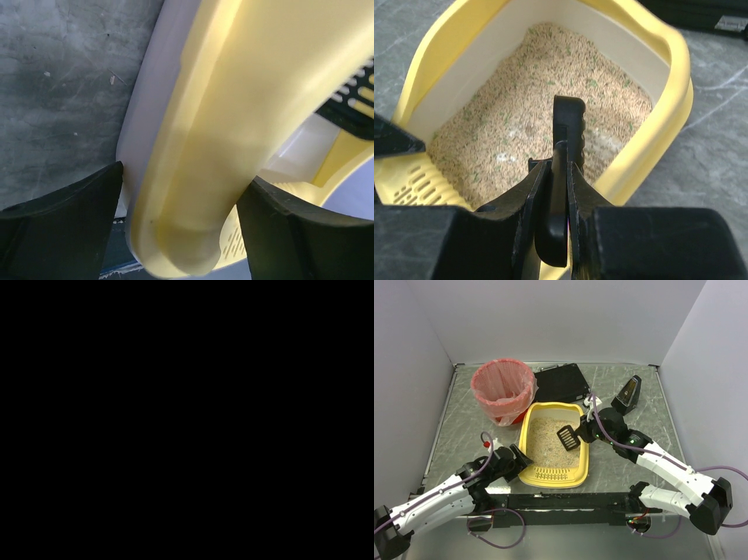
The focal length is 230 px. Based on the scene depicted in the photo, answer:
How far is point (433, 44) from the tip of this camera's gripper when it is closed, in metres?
0.199

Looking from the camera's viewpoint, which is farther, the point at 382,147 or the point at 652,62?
the point at 652,62

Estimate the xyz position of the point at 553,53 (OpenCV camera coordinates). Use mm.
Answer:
(-19, -132, 355)

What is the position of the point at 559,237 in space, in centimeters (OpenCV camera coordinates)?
(-0.3, 3.8, 8.7)

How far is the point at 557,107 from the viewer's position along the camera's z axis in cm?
18.9

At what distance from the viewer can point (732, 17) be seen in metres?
0.285

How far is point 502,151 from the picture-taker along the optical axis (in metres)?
0.353

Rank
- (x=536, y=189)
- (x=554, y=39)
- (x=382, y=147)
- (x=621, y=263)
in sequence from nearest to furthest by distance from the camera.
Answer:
(x=621, y=263), (x=536, y=189), (x=382, y=147), (x=554, y=39)

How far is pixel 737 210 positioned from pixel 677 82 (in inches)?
8.12

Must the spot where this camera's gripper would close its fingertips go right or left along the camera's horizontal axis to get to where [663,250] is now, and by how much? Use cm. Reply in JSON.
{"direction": "right", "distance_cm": 1.9}

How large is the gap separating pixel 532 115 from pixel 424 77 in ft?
0.487

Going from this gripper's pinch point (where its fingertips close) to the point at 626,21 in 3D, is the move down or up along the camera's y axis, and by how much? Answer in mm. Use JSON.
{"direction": "up", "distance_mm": 146}

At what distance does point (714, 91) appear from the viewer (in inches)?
12.17

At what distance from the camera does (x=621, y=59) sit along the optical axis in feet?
1.066

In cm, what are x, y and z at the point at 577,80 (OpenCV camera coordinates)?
(1.8, -8.7, 34.3)

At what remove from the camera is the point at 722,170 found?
0.285 m

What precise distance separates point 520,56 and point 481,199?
22.9cm

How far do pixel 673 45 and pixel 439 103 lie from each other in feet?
0.978

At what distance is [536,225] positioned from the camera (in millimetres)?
92

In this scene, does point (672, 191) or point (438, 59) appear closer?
point (438, 59)

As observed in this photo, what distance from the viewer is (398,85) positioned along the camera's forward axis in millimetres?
418

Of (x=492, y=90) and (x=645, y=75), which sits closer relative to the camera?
(x=645, y=75)

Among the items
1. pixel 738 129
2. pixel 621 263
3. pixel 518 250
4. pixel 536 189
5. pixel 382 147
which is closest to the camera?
pixel 621 263

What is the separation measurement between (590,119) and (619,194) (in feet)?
0.459

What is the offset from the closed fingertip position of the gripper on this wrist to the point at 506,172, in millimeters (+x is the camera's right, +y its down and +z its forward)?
(-83, 32, 194)

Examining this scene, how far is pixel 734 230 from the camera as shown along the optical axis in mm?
279

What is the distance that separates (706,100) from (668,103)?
165 millimetres
